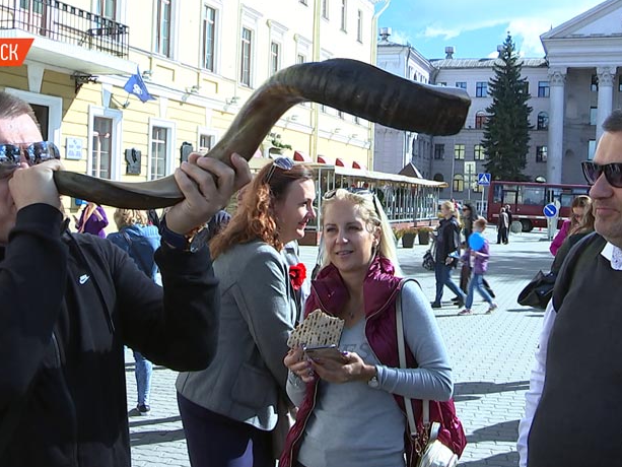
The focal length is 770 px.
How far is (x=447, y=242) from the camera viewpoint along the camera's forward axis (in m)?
12.9

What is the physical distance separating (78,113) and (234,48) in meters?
8.44

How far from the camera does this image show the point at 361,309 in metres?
3.08

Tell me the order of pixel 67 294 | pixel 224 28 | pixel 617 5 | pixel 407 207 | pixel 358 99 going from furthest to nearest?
pixel 617 5, pixel 407 207, pixel 224 28, pixel 67 294, pixel 358 99

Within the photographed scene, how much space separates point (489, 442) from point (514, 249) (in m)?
27.3

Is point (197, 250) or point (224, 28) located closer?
point (197, 250)

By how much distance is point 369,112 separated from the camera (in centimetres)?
146

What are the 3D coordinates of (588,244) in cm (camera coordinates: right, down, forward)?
(91, 3, 260)

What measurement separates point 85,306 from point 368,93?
0.88 m

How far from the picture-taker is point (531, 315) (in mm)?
13679

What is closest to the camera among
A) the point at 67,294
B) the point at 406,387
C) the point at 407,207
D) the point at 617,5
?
the point at 67,294

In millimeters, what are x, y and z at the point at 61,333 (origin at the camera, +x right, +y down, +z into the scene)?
(-576, 231, 1744)

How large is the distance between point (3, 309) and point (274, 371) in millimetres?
1717

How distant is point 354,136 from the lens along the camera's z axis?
3985 cm

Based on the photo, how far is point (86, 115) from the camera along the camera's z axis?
19.4 m

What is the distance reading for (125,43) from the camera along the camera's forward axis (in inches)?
781

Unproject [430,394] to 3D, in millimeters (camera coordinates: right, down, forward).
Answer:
(433, 584, 2835)

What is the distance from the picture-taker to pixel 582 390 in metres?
2.26

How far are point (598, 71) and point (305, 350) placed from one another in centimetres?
7744

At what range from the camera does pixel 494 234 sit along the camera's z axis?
45807 mm

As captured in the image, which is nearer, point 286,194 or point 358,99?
point 358,99

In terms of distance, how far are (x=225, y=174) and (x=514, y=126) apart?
78647mm

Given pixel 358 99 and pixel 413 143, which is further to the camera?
pixel 413 143
